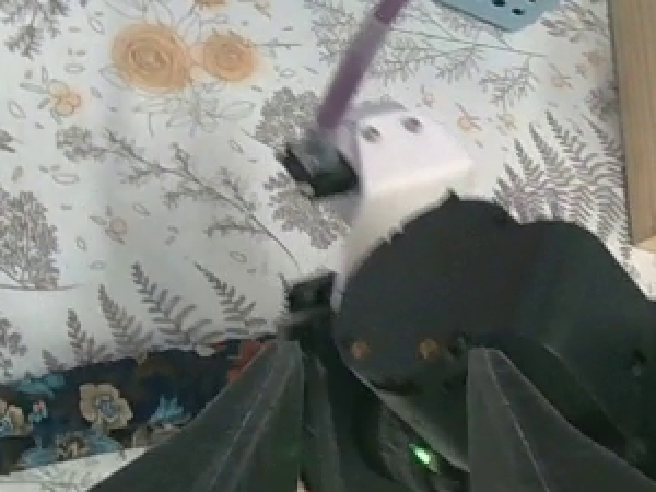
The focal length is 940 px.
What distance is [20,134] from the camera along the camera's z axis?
43.9cm

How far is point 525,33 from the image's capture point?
60.2 centimetres

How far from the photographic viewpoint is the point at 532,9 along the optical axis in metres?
0.567

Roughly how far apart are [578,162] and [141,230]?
28.5cm

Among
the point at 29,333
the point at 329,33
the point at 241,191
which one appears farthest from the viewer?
the point at 329,33

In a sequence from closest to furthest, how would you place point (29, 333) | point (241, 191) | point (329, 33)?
point (29, 333) → point (241, 191) → point (329, 33)

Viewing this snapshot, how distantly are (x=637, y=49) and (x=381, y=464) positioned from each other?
1.308 feet

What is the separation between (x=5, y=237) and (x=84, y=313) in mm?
47

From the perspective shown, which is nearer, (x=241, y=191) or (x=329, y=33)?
(x=241, y=191)

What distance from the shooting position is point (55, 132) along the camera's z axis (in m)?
0.447

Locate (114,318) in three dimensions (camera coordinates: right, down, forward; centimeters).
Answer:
(-9.4, 3.3, 43.0)

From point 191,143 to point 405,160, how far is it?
7.07 inches

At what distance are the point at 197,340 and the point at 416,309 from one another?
23.1 cm

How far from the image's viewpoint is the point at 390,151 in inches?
12.73

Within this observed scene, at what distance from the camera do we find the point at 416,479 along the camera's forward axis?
30.9cm

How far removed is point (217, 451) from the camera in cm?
10.2

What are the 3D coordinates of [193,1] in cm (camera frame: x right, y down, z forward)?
(-6.9, -12.8, 50.2)

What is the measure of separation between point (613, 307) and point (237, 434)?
0.470 ft

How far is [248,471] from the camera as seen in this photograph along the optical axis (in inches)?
4.02

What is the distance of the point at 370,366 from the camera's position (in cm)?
22.8

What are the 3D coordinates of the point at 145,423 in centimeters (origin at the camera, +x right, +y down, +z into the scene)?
(-7.7, 7.6, 40.9)
